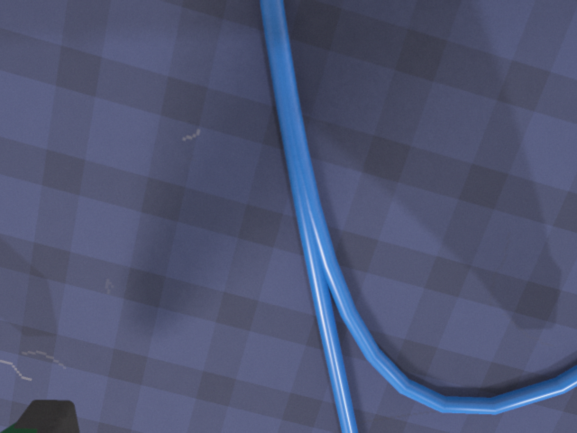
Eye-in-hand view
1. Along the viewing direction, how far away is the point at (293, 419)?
About 12.3cm.
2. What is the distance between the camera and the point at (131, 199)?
About 10.9cm.
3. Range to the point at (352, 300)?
About 11.4cm.
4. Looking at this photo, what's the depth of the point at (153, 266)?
About 11.3cm.
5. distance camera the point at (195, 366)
About 12.0cm.
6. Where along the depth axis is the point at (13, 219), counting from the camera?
About 11.1cm.
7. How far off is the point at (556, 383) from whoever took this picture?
About 11.5cm.
